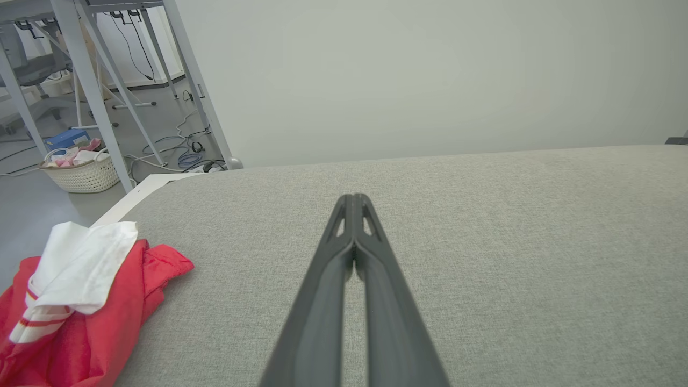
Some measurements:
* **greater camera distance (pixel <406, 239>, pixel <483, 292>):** pixel <406, 239>
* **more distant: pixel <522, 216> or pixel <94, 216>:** pixel <94, 216>
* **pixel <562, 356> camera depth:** 0.19 m
